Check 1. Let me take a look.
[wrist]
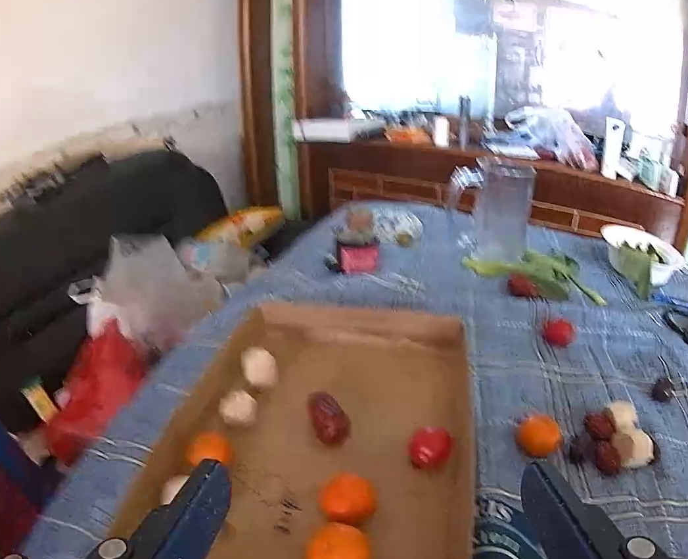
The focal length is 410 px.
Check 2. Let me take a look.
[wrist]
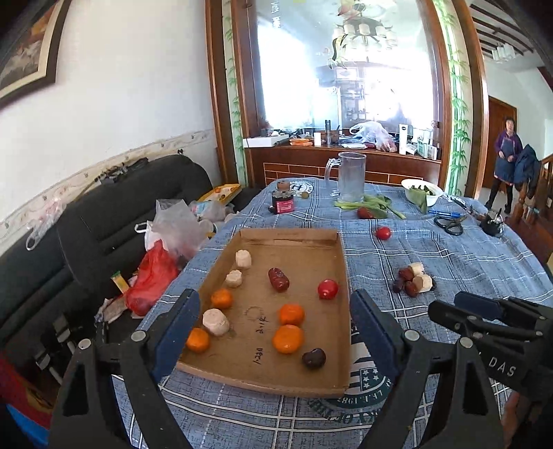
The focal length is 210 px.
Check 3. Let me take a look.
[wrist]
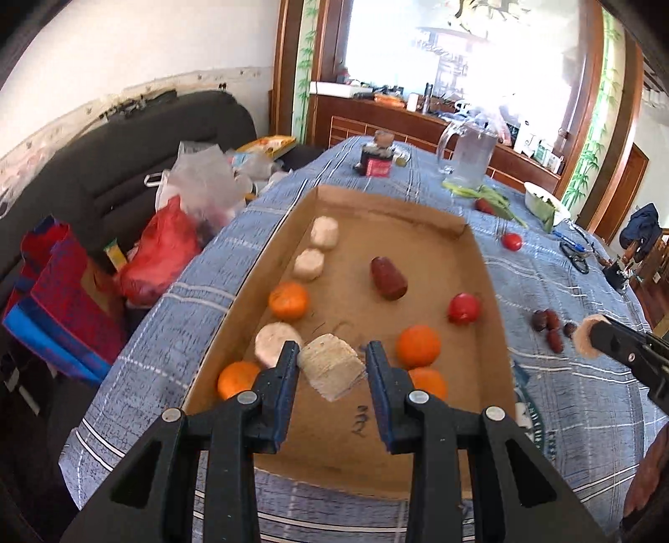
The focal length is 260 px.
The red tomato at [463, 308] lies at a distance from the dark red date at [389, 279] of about 72mm.
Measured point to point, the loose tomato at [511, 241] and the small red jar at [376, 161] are 255mm apart.
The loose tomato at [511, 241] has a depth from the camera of 322mm.
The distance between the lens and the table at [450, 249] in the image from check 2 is 353mm.
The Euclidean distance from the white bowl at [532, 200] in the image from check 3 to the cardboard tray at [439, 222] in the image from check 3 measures 381mm.
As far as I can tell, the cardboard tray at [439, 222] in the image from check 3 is 298mm from the camera.
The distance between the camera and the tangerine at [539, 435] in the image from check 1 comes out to 248mm.
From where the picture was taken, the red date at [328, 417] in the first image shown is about 273mm away.
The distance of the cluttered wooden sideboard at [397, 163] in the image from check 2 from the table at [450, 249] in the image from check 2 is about 714mm.
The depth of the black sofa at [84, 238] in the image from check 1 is 922mm.
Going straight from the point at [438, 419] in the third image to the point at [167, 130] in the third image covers 1098mm.
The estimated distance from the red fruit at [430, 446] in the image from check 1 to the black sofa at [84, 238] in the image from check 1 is 1041mm.
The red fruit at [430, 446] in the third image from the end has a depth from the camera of 245mm.
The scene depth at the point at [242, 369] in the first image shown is 349mm.
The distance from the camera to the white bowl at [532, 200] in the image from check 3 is 446mm.
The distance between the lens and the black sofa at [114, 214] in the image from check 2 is 805mm.
